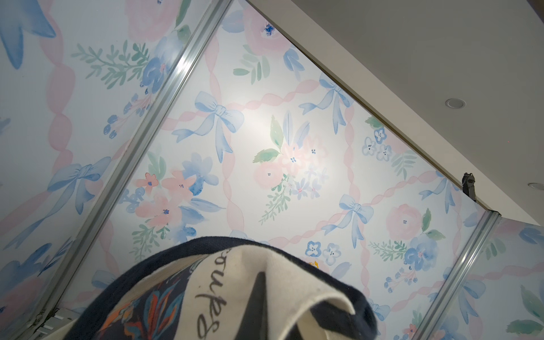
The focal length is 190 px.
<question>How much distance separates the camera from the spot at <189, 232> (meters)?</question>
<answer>about 0.572 m</answer>
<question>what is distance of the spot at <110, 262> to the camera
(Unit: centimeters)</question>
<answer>about 53.4 cm</answer>
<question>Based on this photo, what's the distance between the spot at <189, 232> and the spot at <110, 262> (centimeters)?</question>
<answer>about 22.2 cm</answer>
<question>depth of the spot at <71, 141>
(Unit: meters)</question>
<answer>about 0.305 m</answer>
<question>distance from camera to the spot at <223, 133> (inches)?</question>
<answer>about 22.3 in</answer>
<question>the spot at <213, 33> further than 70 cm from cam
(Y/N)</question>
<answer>N</answer>
